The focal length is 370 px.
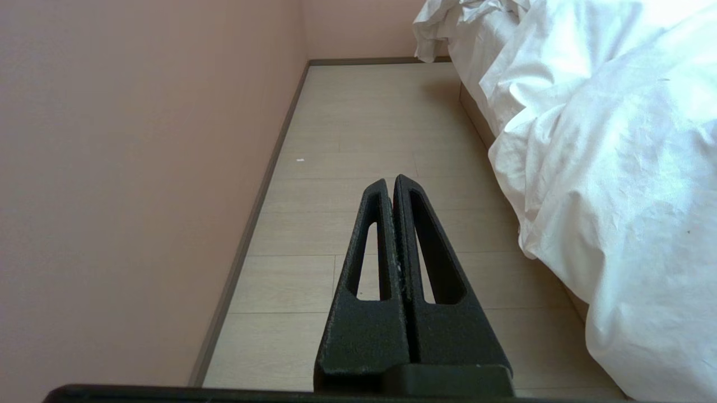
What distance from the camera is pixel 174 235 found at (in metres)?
0.664

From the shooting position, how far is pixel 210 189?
32.58 inches

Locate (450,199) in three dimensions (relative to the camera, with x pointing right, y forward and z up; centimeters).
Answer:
(30.6, 123.1, 2.5)

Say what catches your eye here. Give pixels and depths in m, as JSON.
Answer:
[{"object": "duvet", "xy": [610, 168], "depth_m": 0.456}]

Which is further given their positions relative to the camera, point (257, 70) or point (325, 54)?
point (325, 54)

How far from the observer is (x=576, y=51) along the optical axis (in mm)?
618

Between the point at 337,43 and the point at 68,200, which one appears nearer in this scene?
the point at 68,200

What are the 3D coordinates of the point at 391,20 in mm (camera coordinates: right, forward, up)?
(176, 2048, 1052)

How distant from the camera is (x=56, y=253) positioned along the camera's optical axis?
1.336ft

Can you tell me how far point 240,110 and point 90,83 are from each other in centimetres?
56.1

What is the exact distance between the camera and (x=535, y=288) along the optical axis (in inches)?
37.88

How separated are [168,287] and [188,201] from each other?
0.564ft

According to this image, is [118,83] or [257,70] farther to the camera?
[257,70]

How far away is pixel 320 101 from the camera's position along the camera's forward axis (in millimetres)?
1723

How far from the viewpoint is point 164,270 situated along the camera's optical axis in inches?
24.81

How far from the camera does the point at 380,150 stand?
1440mm

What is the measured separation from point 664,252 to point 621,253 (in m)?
0.041

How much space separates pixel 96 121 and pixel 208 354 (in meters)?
0.558
